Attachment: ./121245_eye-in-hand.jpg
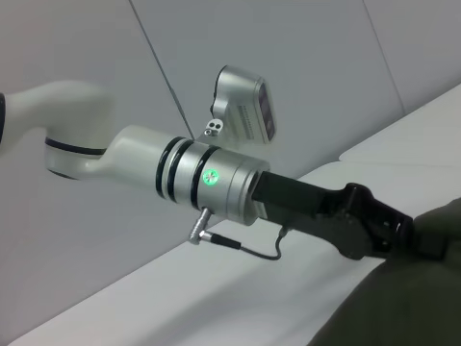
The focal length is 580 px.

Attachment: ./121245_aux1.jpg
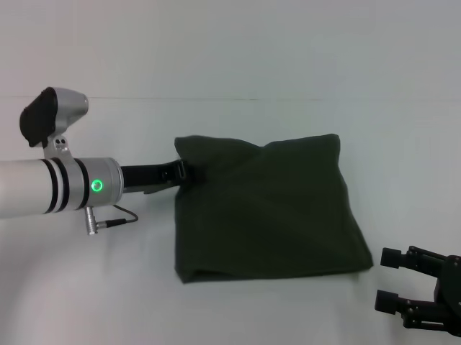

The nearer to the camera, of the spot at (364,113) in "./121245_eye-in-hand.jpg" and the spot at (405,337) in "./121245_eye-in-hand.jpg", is the spot at (405,337) in "./121245_eye-in-hand.jpg".
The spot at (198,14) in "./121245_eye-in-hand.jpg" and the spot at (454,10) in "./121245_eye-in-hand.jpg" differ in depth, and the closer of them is the spot at (198,14) in "./121245_eye-in-hand.jpg".
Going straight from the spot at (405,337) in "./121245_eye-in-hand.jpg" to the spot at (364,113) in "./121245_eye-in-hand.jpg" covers 0.646 metres.
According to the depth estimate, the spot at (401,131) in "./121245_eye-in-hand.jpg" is 0.971 metres from the camera.
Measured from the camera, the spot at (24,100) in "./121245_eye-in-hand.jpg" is 0.521 metres away.
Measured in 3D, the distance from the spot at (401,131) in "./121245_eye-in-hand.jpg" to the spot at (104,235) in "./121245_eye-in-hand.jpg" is 0.507 metres.
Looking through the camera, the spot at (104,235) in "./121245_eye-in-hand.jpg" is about 0.865 metres away.
